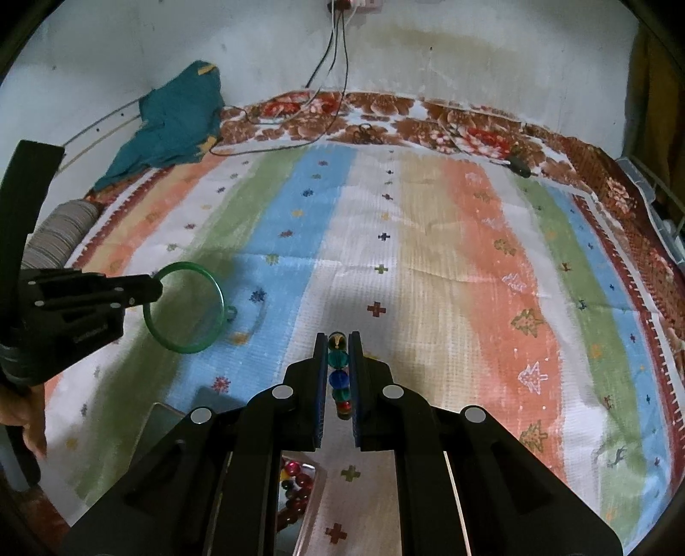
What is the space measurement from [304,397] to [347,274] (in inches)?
9.57

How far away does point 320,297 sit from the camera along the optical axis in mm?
298

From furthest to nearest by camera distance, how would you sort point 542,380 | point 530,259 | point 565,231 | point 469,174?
point 469,174 > point 565,231 > point 530,259 > point 542,380

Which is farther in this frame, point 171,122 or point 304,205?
point 171,122

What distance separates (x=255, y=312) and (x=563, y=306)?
16.30 inches

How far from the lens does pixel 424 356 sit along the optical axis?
24.5cm

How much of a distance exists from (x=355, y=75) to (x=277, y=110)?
295mm

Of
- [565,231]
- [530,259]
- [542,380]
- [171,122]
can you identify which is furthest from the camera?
[171,122]

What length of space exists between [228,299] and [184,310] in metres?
0.06

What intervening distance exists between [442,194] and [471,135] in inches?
14.30

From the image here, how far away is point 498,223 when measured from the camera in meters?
0.39

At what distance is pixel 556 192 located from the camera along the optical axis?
484mm

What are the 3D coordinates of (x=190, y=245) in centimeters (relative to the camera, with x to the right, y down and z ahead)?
(-24.1, -5.4, 36.8)

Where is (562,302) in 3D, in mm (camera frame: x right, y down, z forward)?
(317, 33, 279)

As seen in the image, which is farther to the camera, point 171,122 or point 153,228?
point 171,122

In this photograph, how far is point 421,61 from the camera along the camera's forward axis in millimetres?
605

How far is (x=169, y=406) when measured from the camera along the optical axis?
0.674ft

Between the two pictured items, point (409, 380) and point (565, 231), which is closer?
point (409, 380)

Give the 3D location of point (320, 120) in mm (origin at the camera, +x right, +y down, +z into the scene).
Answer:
(-66, -485, 698)

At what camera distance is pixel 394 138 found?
2.015 feet

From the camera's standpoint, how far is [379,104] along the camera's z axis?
2.312 feet

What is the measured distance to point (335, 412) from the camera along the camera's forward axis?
21.4 centimetres

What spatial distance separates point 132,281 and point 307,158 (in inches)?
19.14
